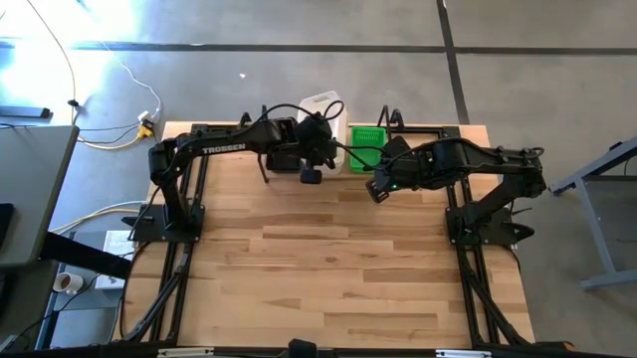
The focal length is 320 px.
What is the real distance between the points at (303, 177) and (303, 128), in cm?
17.7
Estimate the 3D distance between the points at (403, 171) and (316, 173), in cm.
32.2
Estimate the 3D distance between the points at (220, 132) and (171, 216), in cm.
34.3
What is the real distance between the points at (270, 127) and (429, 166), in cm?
35.6
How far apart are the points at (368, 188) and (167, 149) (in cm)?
45.9
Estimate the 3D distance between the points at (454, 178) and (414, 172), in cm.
7.0
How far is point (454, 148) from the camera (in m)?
0.549
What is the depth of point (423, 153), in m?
0.590
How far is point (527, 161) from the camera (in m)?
0.600
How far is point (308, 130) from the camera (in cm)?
74.3
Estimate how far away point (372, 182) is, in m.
0.692
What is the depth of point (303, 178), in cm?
87.6
